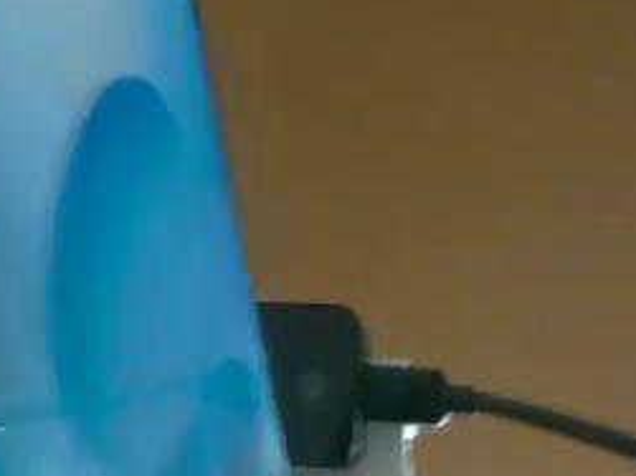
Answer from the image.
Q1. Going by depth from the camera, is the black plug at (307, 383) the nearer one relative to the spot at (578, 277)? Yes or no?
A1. Yes

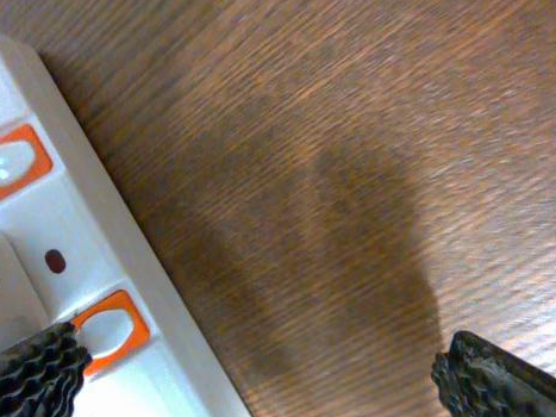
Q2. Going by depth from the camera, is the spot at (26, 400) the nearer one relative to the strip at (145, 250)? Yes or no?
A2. Yes

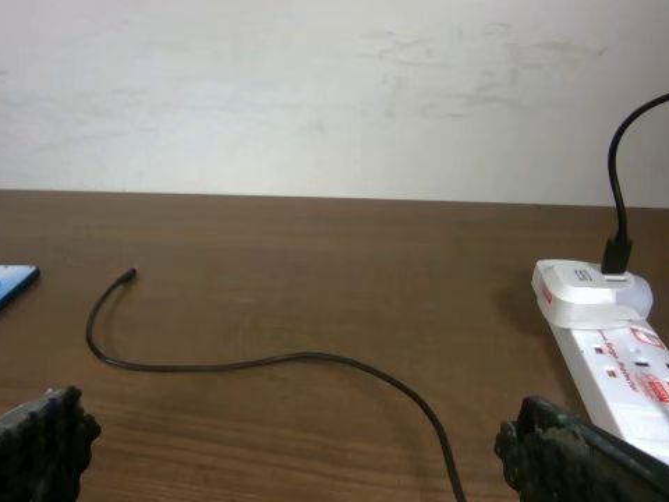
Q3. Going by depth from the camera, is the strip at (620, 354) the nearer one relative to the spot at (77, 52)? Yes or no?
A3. Yes

